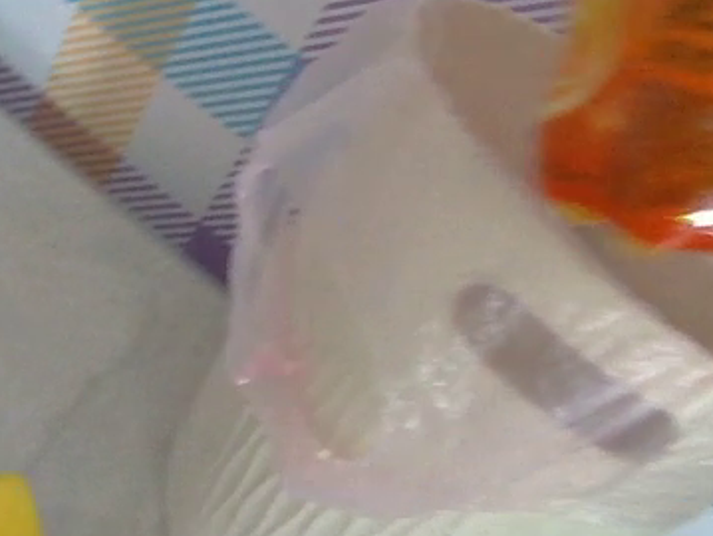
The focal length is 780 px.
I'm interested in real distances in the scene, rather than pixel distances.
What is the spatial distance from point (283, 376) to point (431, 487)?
0.263ft

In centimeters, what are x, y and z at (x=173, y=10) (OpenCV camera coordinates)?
(-13.9, -19.6, 59.5)

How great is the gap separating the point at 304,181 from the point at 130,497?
0.798ft

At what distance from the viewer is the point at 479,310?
9.90 inches

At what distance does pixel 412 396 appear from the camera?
26.5 centimetres

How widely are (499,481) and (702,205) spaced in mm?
166

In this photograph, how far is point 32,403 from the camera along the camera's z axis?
0.46 meters

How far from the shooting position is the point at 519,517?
302mm

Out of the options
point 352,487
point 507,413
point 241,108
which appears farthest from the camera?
point 241,108

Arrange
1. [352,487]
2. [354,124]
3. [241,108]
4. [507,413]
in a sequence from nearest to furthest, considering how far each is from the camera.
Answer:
[507,413] → [354,124] → [352,487] → [241,108]

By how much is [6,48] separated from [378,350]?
0.55 meters

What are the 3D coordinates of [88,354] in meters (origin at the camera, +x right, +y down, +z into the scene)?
(-0.164, 0.053, 0.499)

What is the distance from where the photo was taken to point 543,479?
0.917 feet

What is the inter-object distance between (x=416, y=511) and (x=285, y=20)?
1.258ft

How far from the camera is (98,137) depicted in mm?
674

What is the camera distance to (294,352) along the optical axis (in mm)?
332

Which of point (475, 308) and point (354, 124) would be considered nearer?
point (475, 308)

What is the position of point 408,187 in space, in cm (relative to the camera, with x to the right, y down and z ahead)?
(1.8, -2.7, 26.2)

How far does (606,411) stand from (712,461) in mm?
51

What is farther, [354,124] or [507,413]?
[354,124]

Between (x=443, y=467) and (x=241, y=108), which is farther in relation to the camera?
(x=241, y=108)

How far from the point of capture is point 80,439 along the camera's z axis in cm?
45.6

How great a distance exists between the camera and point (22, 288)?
509 millimetres
